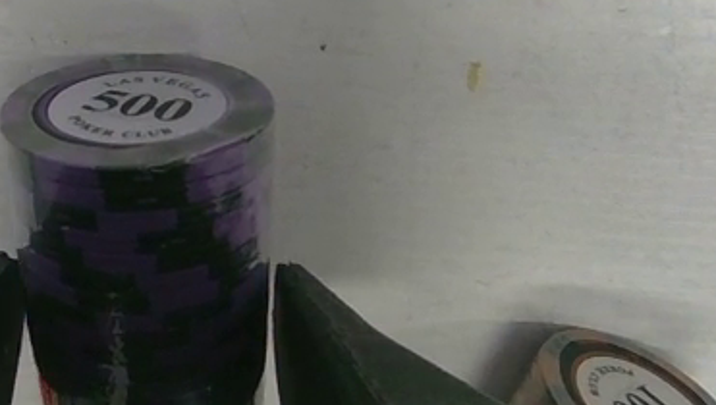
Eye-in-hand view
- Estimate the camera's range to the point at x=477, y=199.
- 16 cm
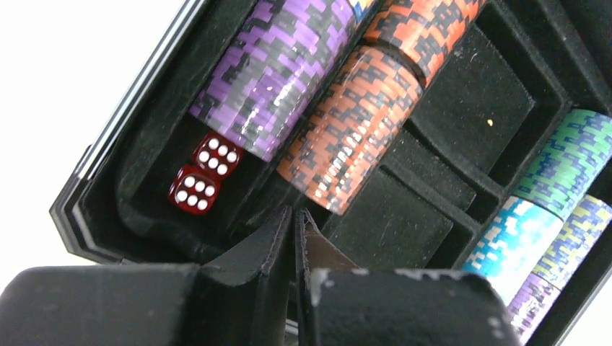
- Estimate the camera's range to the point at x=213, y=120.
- 11 cm
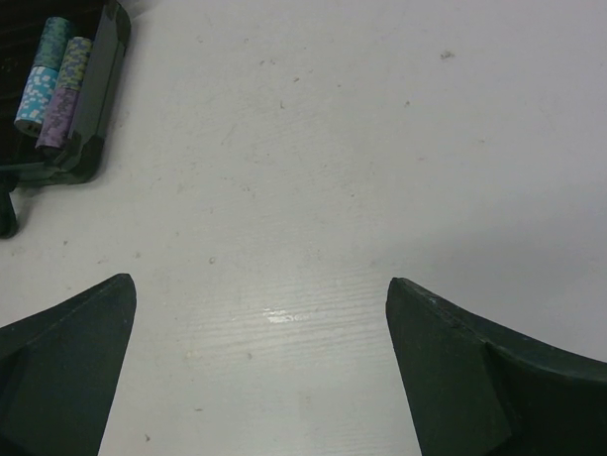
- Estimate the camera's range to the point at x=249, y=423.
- 31 cm
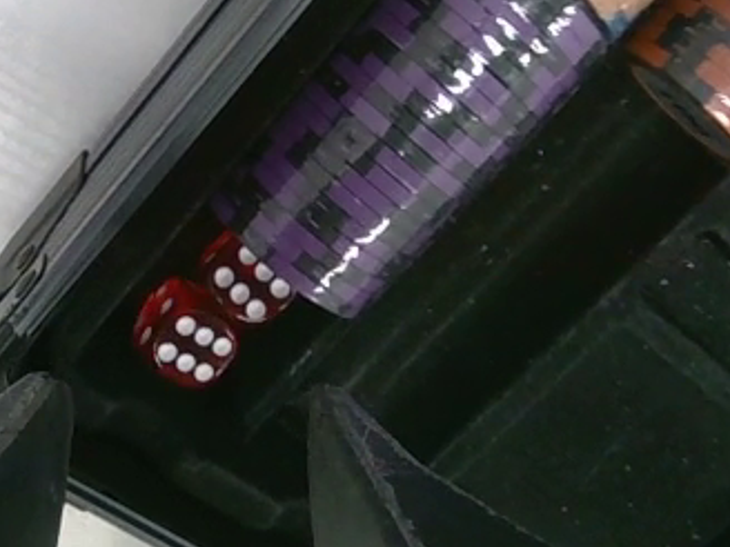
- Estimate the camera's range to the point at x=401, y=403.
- 23 cm
